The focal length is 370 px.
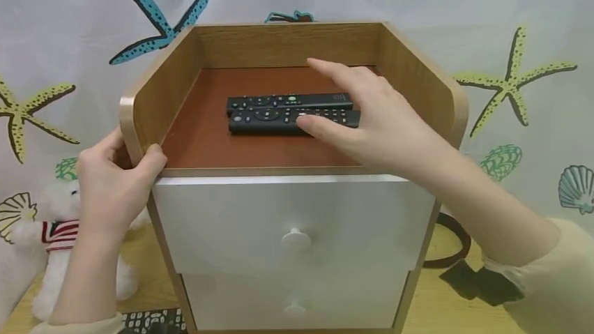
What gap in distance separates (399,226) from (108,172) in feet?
0.949

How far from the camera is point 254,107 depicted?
1.376 feet

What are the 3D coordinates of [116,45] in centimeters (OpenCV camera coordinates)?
(-29.0, -21.6, 56.9)

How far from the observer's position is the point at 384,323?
54.3 centimetres

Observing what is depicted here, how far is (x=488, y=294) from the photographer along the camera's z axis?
0.889 ft

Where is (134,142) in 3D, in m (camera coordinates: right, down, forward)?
(-0.145, -0.024, 0.324)

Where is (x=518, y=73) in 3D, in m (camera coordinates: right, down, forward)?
(0.379, -0.179, 0.635)

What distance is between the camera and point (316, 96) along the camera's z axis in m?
0.450

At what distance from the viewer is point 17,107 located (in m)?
0.587

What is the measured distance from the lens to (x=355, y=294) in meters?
0.487

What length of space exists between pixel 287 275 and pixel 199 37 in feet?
1.278

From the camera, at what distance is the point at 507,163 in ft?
2.503

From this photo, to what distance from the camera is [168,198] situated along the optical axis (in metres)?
0.355

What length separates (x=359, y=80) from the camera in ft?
0.919
